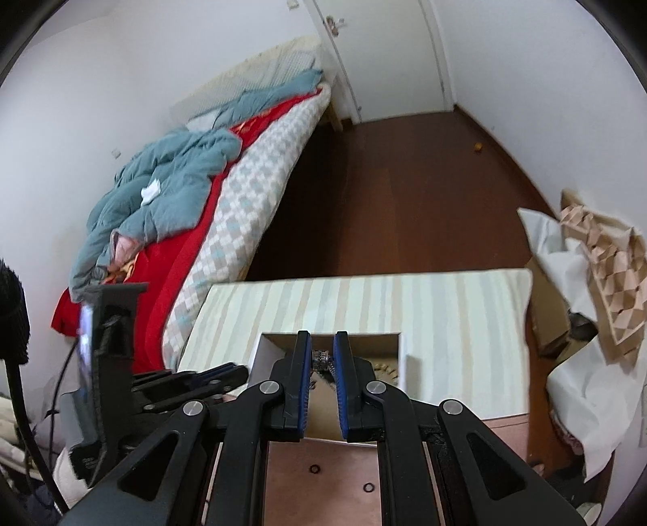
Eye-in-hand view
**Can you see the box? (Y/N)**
Y

